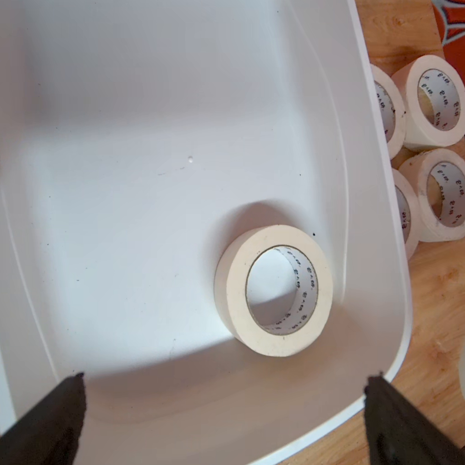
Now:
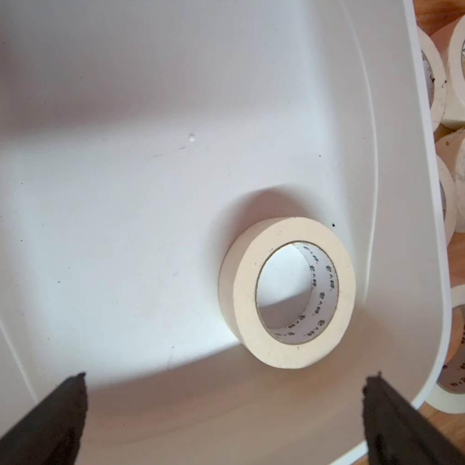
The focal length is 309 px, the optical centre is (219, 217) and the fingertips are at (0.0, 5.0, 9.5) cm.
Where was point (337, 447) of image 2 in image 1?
[316, 418]
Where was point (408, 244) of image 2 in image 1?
[375, 247]
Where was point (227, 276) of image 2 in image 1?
[221, 276]
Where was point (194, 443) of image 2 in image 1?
[193, 421]
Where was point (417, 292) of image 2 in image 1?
[383, 291]
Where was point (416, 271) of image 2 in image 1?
[382, 271]
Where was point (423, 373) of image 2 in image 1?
[390, 357]
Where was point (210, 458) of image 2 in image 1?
[207, 432]
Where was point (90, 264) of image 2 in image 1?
[104, 265]
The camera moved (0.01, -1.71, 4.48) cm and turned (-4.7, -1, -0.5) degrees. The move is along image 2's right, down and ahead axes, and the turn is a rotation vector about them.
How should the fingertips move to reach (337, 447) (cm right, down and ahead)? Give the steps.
In image 1: (316, 418)
Lens distortion: small
Corrected for the turn = (316, 418) rotated by (4.7, 1, 0.5) degrees = (316, 385)
Parallax in y = 385 - 447 = -62 px
Pixels from centre = 385 - 217 = 168 px
Depth = (focal length * move down - pixels from centre * move ahead) / parallax = (309 * (-1.71) - 168 * 4.48) / (-62) = (-528.39 - 752.64) / (-62) = -1281.03 / (-62) = 20.7 cm
Right of the camera: about 7.9 cm
Down from the camera: about 14.5 cm
From the fingertips = (right, down, depth) - fingertips = (7.9, 14.5, 20.7) - (0.0, 5.0, 9.5) = (7.9, 9.5, 11.2) cm
Between the fingers? no
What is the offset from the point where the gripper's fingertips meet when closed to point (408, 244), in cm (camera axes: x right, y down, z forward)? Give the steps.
In image 1: (375, 247)
Lens distortion: small
Corrected for the turn = (375, 247) rotated by (4.7, 1, 0.5) degrees = (381, 223)
Parallax in x = 381 - 408 = -27 px
Pixels from centre = 381 - 219 = 162 px
Depth = (focal length * move right - pixels from centre * move ahead) / parallax = (309 * 0.01 - 162 * 4.48) / (-27) = (3.09 - 725.76) / (-27) = -722.67 / (-27) = 26.8 cm
Right of the camera = (x - centre x) * depth / focal length = (408 - 219) * 26.8 / 309 = 16.4 cm
Down from the camera = (y - centre y) * depth / focal length = (244 - 217) * 26.8 / 309 = 2.3 cm
From the fingertips = (right, down, depth) - fingertips = (16.4, 2.3, 26.8) - (0.0, 5.0, 9.5) = (16.4, -2.7, 17.3) cm
Between the fingers? no
